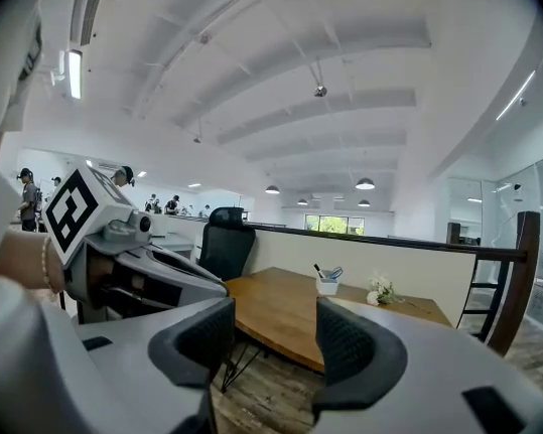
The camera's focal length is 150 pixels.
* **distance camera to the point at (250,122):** 3.67m
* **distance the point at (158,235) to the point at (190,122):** 3.50m
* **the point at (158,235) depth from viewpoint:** 1.56m
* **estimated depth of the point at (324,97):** 2.61m
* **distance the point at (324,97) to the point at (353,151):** 2.08m
